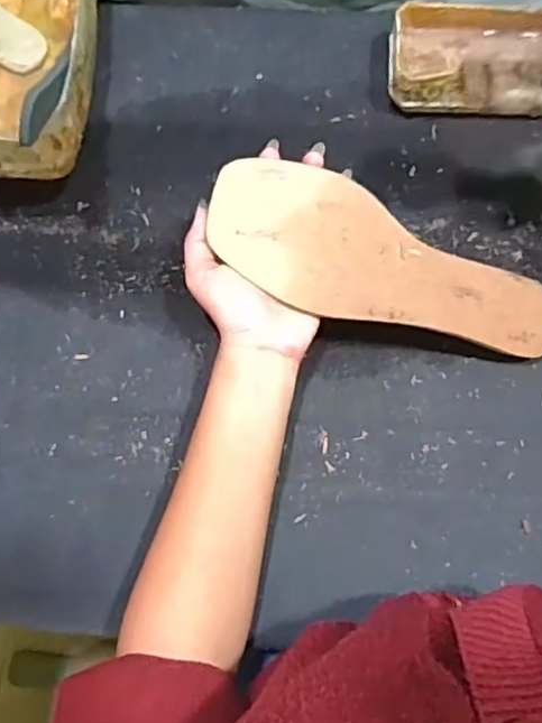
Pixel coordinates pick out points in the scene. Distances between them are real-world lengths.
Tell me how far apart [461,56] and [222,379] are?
0.313 metres

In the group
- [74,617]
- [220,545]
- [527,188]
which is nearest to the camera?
[220,545]

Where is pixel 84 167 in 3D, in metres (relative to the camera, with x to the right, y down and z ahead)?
(-0.143, -0.149, 0.506)

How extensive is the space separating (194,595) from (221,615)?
19 millimetres

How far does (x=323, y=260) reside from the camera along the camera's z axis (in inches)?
15.55

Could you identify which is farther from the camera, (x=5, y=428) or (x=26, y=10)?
(x=26, y=10)

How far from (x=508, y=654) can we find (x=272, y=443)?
17.2 centimetres

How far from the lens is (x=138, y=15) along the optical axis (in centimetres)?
51.8

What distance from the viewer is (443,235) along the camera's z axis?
49.1 centimetres

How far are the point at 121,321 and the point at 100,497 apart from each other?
12.0 cm

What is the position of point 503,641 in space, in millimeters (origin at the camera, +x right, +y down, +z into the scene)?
(101, 122, 282)

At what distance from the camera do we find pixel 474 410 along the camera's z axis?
0.431 meters

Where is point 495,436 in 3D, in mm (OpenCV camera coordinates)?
(148, 50, 427)

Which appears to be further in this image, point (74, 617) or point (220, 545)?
point (74, 617)

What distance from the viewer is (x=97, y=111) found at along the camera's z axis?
0.494 metres

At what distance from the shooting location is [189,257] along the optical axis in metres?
0.405

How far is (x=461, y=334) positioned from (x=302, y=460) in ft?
0.428

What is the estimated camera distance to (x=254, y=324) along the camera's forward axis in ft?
1.263

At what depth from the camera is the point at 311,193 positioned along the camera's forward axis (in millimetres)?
404

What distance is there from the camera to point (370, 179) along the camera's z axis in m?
0.490

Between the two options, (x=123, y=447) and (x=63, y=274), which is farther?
(x=63, y=274)

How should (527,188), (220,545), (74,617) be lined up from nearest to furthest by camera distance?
(220,545) < (74,617) < (527,188)

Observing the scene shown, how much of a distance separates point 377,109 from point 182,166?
0.154m
